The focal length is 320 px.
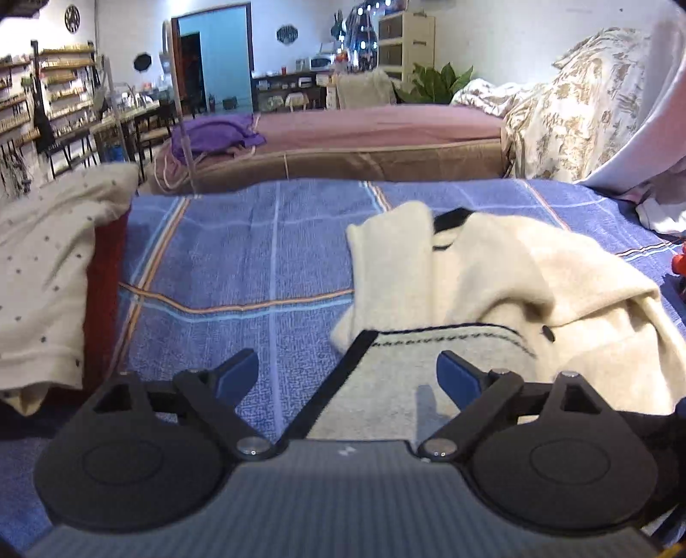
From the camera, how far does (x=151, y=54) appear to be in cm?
331.4

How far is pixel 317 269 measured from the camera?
361 millimetres

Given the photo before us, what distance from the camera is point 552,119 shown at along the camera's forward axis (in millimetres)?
830

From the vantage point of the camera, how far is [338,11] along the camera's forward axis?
3686 mm

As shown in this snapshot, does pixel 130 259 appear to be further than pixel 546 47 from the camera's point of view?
No

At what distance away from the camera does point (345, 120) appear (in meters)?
1.057

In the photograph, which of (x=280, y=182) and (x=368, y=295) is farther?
(x=280, y=182)

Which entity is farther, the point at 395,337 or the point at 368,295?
the point at 368,295

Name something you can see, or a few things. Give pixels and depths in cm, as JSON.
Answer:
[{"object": "fuzzy cream jacket", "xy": [493, 279], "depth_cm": 23.5}, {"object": "blue plaid bedcover", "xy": [257, 258], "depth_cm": 37.7}]

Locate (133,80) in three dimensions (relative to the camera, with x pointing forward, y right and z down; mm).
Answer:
(3395, -3255, -2978)

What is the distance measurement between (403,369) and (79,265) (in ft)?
0.763

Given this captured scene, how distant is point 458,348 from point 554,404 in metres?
0.129

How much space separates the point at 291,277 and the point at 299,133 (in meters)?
0.709

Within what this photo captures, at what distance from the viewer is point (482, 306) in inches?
8.62

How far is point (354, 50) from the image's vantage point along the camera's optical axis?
10.760ft

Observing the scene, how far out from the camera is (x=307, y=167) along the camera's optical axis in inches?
33.45

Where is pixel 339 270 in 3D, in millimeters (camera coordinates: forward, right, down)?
(361, -7, -5)

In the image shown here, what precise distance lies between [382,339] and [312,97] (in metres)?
4.765
